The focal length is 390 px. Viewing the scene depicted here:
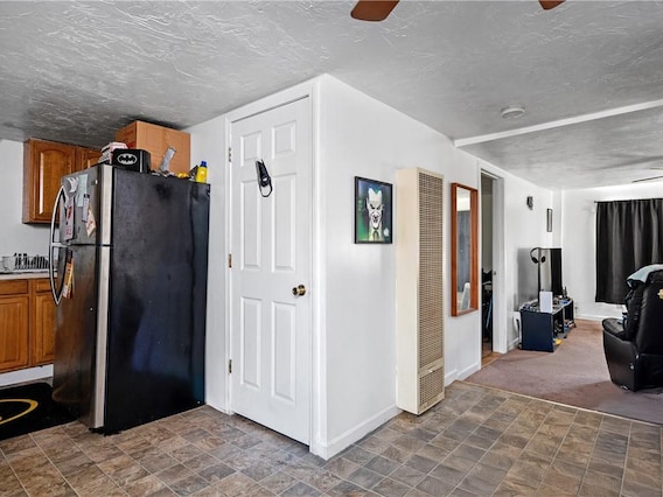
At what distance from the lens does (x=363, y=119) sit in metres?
2.53

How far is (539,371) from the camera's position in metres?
3.91

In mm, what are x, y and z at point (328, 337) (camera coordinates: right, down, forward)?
(-16, 518, 2279)

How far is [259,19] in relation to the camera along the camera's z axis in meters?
1.68

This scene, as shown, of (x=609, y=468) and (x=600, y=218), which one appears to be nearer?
(x=609, y=468)

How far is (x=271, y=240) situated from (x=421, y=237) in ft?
3.47

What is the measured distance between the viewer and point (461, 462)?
219cm

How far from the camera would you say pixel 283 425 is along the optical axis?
249 cm

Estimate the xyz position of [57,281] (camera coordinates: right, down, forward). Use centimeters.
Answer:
(-200, 24, 289)

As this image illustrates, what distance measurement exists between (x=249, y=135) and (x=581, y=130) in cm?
259

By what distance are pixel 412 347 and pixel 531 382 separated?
1.62 meters

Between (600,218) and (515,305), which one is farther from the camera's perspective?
(600,218)

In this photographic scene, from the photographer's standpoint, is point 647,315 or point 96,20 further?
point 647,315

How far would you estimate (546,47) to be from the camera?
1.90 m

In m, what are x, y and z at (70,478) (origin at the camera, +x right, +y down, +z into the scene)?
(-1.35, 1.19, 2.04)

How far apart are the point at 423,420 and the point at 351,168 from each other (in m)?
1.78

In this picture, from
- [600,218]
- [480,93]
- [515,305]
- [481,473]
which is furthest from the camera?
[600,218]

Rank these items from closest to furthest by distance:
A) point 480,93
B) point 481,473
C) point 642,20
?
point 642,20, point 481,473, point 480,93

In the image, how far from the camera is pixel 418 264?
2732 mm

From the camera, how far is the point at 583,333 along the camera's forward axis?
566 centimetres

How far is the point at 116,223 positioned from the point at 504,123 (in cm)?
289

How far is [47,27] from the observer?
1750 mm

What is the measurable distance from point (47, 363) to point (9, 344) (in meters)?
0.36
